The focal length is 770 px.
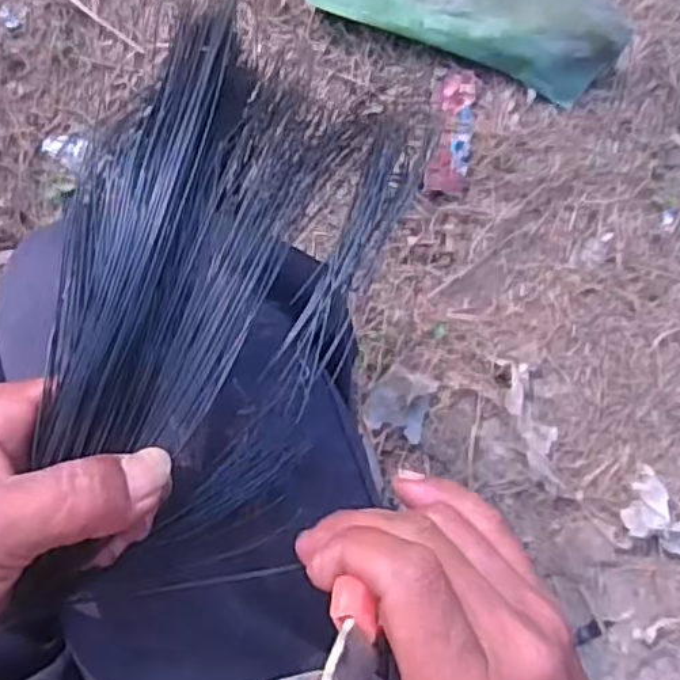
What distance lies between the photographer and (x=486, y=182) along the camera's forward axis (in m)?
0.68

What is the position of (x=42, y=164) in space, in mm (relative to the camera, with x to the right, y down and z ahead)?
(-244, -144, 601)

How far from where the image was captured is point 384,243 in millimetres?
671

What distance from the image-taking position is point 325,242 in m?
0.65

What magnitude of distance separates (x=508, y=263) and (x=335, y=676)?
52.6 cm

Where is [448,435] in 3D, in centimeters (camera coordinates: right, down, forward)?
(9.1, 8.0, 67.9)

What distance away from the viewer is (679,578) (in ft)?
2.41

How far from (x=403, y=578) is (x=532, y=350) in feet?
1.57

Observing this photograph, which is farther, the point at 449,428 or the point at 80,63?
the point at 449,428

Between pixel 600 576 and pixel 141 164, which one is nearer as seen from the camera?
pixel 141 164

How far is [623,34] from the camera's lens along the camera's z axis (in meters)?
0.66

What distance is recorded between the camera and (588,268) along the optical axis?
702mm

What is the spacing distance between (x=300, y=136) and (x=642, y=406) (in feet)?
1.26

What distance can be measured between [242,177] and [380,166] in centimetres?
11.9

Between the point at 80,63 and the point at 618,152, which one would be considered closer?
the point at 80,63

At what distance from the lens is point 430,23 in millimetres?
634

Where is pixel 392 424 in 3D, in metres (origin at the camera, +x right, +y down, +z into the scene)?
(0.043, 0.070, 0.665)

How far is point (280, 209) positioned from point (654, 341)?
1.155 feet

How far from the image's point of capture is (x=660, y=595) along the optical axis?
2.414 feet

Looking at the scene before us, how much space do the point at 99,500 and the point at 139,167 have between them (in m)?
0.47

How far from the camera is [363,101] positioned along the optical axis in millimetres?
648
